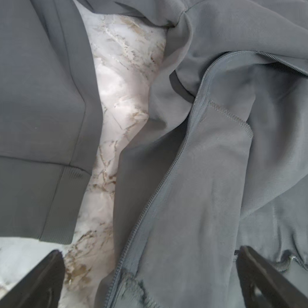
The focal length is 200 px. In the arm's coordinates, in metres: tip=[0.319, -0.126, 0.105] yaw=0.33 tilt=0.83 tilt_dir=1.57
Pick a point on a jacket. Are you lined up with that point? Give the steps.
Jacket: at (269, 176)
Where the gripper would land, going straight down: (114, 241)
Offset right in the image ≈ 0.163 m
Offset up in the image ≈ 0.056 m
Image right, in the arm's axes = (cos(yaw), sin(yaw)) = (cos(0.33), sin(0.33)) = (0.946, 0.324)
Image up, in the arm's axes = (-sin(yaw), cos(yaw)) = (-0.324, 0.946)
Move = offset right × image right + offset up × image up = 0.163 × (0.946, 0.324) + 0.056 × (-0.324, 0.946) = (0.136, 0.106) m
Target = tip + move = (0.319, -0.126) + (0.136, 0.106) = (0.455, -0.020) m
Length of the move = √(0.136² + 0.106²) = 0.172 m
Lined up (within 0.02 m)? 0.172 ≥ 0.02, so no
